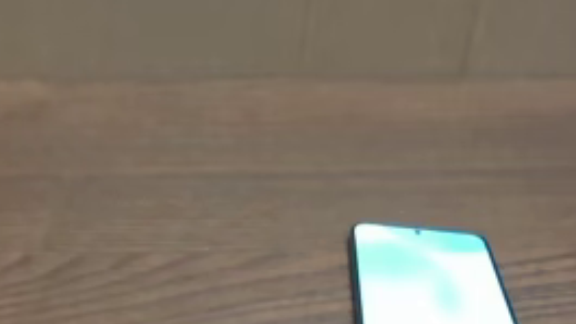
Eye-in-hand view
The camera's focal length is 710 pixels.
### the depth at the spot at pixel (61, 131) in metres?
Around 0.514 metres.

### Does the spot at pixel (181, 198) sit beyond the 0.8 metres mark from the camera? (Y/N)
N

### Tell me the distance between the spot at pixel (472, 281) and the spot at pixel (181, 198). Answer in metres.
approx 0.176 metres

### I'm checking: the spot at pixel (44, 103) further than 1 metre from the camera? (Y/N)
N

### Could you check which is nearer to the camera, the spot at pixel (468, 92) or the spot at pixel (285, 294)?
the spot at pixel (285, 294)

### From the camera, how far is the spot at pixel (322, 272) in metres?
Its depth is about 0.401 metres.

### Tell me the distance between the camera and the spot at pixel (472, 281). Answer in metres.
Approximately 0.396 metres.

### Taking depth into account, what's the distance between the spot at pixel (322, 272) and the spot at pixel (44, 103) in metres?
Roughly 0.285 metres.

